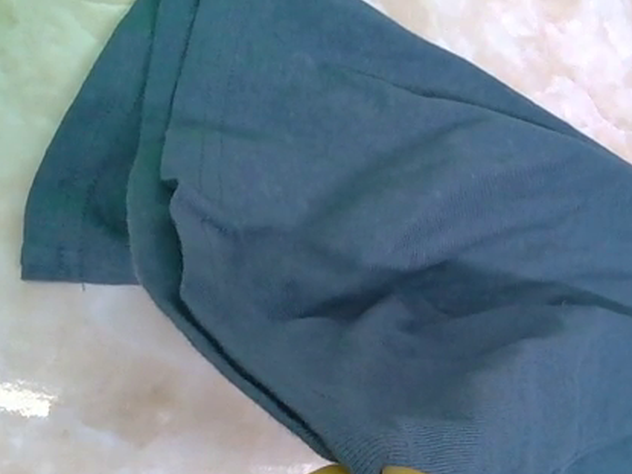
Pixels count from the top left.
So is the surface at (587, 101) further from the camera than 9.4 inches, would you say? Yes
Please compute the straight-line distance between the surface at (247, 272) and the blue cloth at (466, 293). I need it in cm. approx 9.5 centimeters
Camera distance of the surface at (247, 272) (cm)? Somewhere near 22.2 centimeters.
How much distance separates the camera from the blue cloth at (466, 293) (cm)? Roughly 25.3 centimeters from the viewpoint.
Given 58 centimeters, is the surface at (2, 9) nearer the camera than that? Yes
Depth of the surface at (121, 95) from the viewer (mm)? The camera is 233 millimeters from the surface at (121, 95).
